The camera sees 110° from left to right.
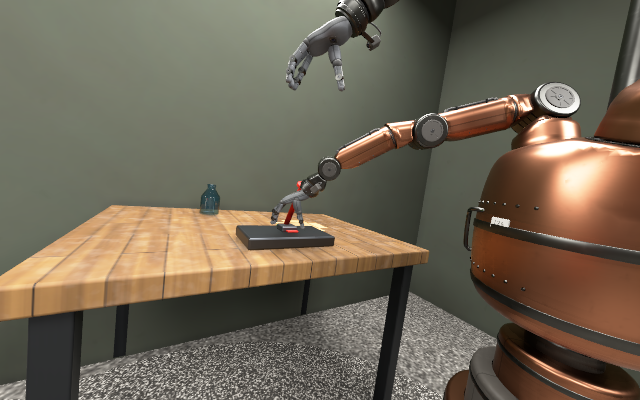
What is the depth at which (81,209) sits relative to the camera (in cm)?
100.9

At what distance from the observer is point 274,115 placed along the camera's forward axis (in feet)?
4.619

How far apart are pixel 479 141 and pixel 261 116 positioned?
180.7 cm

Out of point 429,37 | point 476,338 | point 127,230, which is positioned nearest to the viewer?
point 127,230

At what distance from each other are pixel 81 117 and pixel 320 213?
132.6 centimetres

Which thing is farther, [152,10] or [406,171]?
[406,171]

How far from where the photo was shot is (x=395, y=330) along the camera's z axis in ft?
3.288

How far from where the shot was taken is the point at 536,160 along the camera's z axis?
0.437m

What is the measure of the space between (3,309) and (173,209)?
82.9 cm

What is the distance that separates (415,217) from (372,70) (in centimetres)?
141.5

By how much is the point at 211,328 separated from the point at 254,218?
0.772m

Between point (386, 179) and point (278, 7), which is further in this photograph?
point (386, 179)

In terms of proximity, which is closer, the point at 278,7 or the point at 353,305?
the point at 278,7

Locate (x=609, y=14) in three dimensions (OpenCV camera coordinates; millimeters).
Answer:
(1769, -1133, 1390)

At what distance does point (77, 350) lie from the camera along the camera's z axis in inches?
18.51

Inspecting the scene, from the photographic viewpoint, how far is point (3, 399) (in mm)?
899

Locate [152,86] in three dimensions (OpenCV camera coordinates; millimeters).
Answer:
(-796, -539, 1081)

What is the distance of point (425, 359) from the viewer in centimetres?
142.7

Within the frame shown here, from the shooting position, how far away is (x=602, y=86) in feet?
4.572

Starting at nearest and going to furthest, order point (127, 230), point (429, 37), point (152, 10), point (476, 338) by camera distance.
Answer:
point (127, 230)
point (152, 10)
point (476, 338)
point (429, 37)

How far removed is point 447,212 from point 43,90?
8.710ft

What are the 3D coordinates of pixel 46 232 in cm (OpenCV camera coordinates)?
(-115.6, 13.7, 96.2)

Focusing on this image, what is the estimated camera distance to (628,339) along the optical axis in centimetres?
34.6
